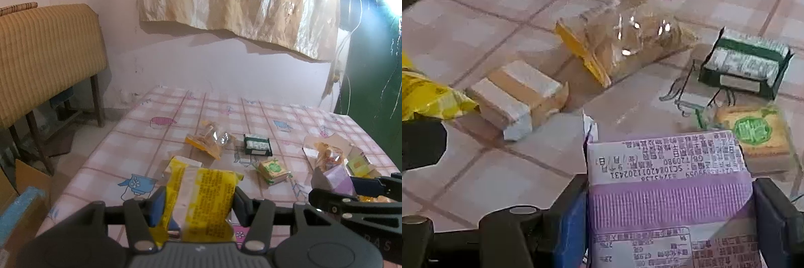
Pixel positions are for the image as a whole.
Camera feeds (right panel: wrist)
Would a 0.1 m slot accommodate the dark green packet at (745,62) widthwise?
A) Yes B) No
A)
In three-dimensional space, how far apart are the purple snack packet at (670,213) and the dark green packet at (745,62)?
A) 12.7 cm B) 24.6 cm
B)
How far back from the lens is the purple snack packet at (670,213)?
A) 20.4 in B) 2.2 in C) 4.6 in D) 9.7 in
C)
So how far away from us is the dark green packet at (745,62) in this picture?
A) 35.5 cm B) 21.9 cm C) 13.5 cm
A)
